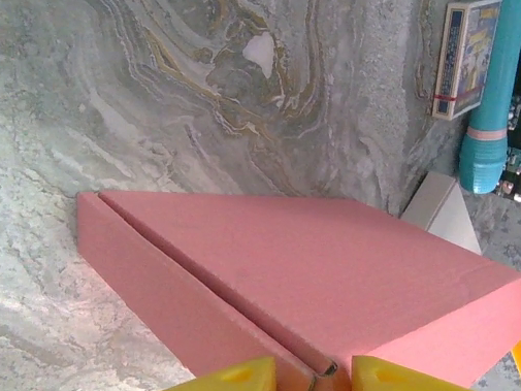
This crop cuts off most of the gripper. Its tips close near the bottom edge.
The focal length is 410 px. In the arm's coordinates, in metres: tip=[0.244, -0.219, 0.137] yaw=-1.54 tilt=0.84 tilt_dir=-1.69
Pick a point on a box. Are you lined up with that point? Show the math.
Box: at (236, 279)
Going straight down, the gripper lands at: (287, 359)
Gap right in the picture ≈ 0.012 m (as if seen from straight overhead; perspective puts the point's pixel left of the landing spot)
Gap up in the picture ≈ 0.000 m
Picture right, in the arm's axes = (cos(yaw), sin(yaw)) = (cos(-1.54), sin(-1.54)) = (0.031, -1.000)
Picture up, in the arm's axes = (-sin(yaw), cos(yaw)) = (1.000, 0.031)
Move = gap right × picture right + gap up × picture up = 0.012 × (0.031, -1.000) + 0.000 × (1.000, 0.031) = (0.000, -0.012) m
New position = tip + move = (0.244, -0.219) + (0.000, -0.012) = (0.244, -0.231) m
Length of the move = √(0.000² + (-0.012)²) = 0.012 m
Lined up (within 0.02 m)? 0.012 < 0.02, so yes
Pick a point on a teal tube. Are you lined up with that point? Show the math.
Teal tube: at (482, 162)
Going straight down, the gripper lands at: (287, 359)
Gap right in the picture ≈ 0.349 m
Gap up in the picture ≈ -0.084 m (as if seen from straight overhead; perspective puts the point's pixel above the landing spot)
Picture right, in the arm's axes = (cos(yaw), sin(yaw)) = (cos(-1.54), sin(-1.54)) = (0.031, -1.000)
Picture up, in the arm's axes = (-sin(yaw), cos(yaw)) = (1.000, 0.031)
Move = gap right × picture right + gap up × picture up = 0.349 × (0.031, -1.000) + (-0.084) × (1.000, 0.031) = (-0.073, -0.352) m
New position = tip + move = (0.244, -0.219) + (-0.073, -0.352) = (0.171, -0.571) m
Length of the move = √((-0.073)² + (-0.352)²) = 0.359 m
Lined up (within 0.02 m)? 0.359 ≥ 0.02, so no
